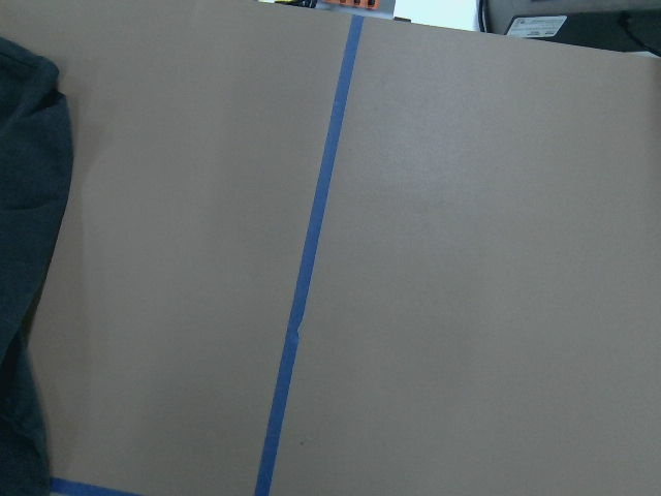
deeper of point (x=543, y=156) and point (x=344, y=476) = Point (x=543, y=156)
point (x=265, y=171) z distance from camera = 37.7 centimeters
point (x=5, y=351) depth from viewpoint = 33.9 centimeters
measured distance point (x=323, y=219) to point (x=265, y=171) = 6.1 centimeters
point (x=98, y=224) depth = 37.2 centimeters
